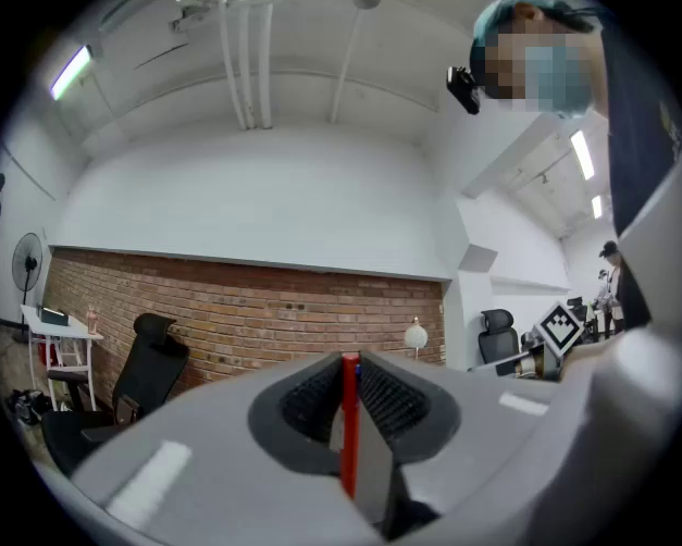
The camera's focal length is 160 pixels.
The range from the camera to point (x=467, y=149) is 97.5 cm.
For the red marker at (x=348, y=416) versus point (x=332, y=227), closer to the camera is the red marker at (x=348, y=416).
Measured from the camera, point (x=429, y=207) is 127.6 cm away.
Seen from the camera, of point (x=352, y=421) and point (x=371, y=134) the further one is point (x=371, y=134).
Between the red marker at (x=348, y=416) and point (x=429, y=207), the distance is 156.4 cm.
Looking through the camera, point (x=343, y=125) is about 145.8 cm away.
